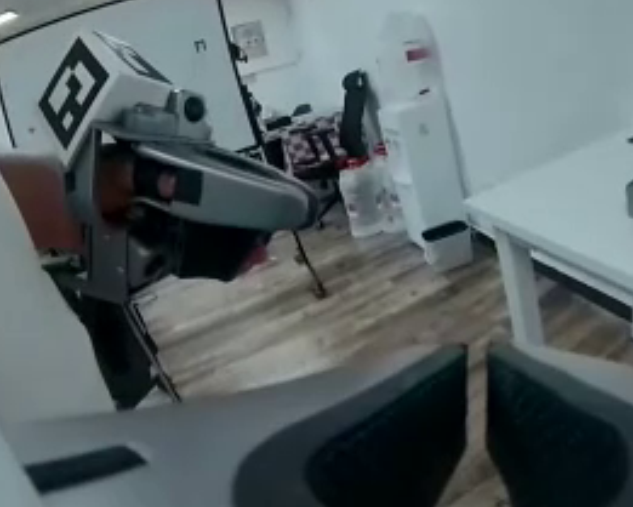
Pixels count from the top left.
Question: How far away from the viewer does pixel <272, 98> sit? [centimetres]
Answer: Looks like 485.3cm.

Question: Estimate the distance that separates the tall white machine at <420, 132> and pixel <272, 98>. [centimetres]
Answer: It comes to 372.1cm.

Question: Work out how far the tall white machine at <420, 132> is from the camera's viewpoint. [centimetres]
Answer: That's 162.7cm.

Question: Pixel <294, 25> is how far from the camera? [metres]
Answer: Depth: 4.303m.

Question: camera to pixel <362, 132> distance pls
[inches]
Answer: Estimated at 107.3in.

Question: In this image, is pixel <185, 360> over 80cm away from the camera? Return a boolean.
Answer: true

